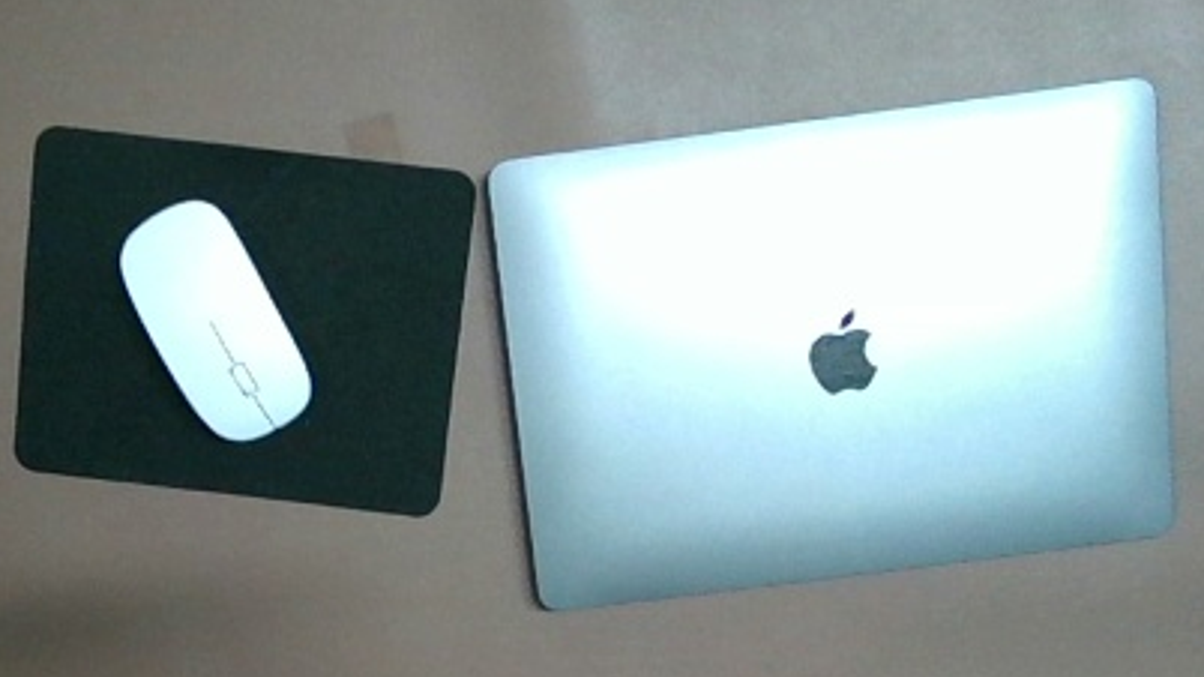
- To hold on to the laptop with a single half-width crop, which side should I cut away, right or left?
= left
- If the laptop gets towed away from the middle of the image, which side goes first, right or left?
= right
